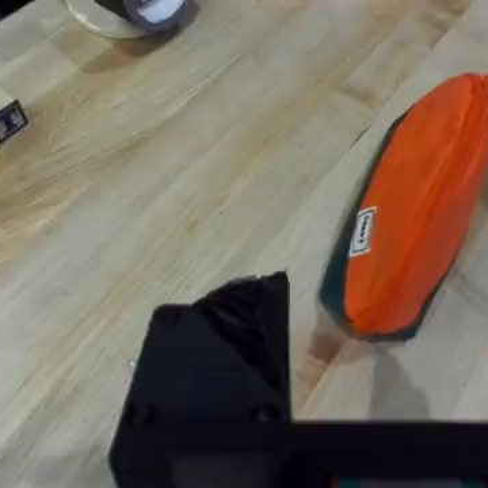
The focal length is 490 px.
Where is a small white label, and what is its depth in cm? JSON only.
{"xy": [359, 243], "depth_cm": 35.8}
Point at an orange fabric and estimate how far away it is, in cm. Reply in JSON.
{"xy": [429, 174], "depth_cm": 33.8}
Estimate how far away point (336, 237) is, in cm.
40.1
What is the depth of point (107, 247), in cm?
36.5
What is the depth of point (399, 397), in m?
0.35
